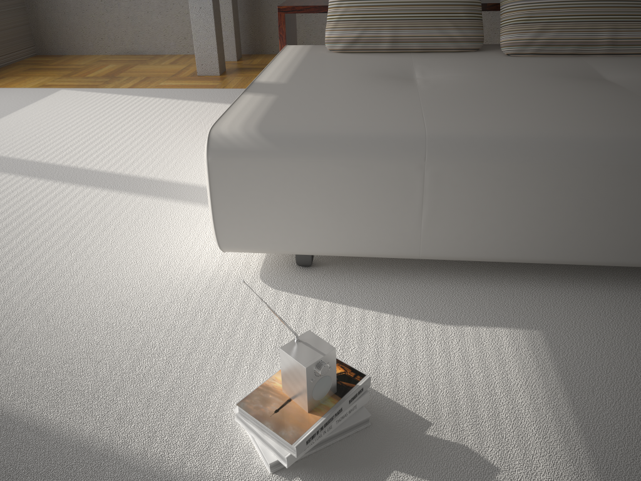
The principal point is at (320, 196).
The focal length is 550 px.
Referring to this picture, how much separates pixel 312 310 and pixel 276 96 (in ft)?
2.70

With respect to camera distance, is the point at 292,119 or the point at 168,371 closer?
the point at 168,371

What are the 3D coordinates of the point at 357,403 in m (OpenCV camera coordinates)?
(0.09, 0.49, 1.30)

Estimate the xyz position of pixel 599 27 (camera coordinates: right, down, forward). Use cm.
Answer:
(127, -77, 252)

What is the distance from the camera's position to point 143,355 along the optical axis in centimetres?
156

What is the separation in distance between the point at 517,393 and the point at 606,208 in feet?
2.06

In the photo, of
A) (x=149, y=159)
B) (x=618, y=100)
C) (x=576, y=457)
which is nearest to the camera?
(x=576, y=457)

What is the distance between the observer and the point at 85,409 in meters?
1.38

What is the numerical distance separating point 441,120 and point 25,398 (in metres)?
1.41

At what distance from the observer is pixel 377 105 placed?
1924 mm

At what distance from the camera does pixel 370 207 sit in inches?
68.0

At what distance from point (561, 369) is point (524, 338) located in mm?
139

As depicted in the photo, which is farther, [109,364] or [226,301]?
[226,301]

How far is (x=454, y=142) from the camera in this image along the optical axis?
5.37 ft

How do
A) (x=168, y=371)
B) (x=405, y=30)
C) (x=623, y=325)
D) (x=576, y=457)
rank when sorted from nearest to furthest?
(x=576, y=457) → (x=168, y=371) → (x=623, y=325) → (x=405, y=30)

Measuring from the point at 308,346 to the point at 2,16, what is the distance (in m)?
5.45

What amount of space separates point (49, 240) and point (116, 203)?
0.36 metres

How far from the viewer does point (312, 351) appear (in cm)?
122

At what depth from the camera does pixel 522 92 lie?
203cm

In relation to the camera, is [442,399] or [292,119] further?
[292,119]

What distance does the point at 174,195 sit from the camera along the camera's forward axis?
8.33ft

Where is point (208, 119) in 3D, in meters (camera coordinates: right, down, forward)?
(-0.73, -0.50, 3.60)

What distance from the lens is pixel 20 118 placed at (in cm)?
373
